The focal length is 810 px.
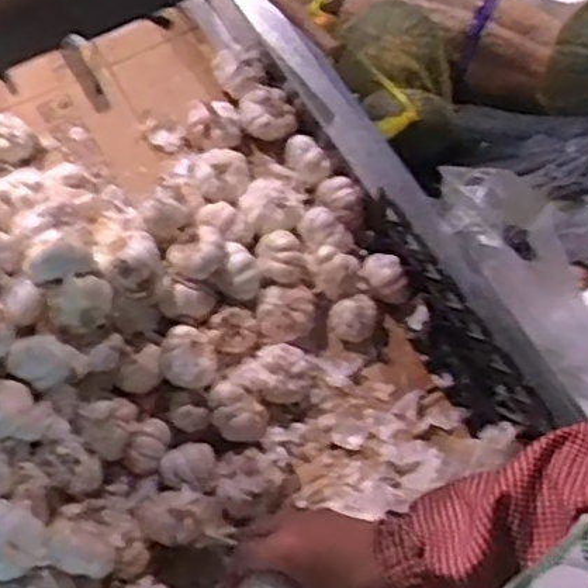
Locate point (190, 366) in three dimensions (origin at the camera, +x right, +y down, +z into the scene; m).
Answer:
(-0.090, 0.063, 0.707)

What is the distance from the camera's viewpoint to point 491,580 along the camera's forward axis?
483mm

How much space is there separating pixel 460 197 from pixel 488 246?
0.171 ft

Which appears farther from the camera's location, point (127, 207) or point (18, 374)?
point (127, 207)

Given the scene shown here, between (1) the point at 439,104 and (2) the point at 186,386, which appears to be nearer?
(2) the point at 186,386

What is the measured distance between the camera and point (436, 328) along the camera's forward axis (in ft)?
2.516

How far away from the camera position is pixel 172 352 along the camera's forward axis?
714mm

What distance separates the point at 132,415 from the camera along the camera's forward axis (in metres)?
0.706

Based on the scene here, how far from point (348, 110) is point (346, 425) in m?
0.317

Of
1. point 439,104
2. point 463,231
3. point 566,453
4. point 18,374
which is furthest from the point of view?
point 439,104

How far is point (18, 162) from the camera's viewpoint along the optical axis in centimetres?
81.5

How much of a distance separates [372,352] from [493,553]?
0.312 meters

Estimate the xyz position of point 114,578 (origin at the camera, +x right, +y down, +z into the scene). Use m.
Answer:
(-0.145, 0.230, 0.657)

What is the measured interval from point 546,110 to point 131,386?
0.580m

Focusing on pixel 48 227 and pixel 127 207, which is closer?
pixel 48 227

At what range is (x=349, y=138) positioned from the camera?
80.1 centimetres

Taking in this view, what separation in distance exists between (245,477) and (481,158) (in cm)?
40.6

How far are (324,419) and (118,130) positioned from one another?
1.231 feet

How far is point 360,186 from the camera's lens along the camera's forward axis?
0.797 m

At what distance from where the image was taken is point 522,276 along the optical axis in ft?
2.501

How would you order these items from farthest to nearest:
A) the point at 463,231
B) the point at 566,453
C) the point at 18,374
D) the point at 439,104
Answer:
the point at 439,104
the point at 463,231
the point at 18,374
the point at 566,453

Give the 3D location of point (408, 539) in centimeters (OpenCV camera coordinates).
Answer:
(7.2, 15.5, 52.2)

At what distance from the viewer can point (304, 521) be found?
1.885 ft
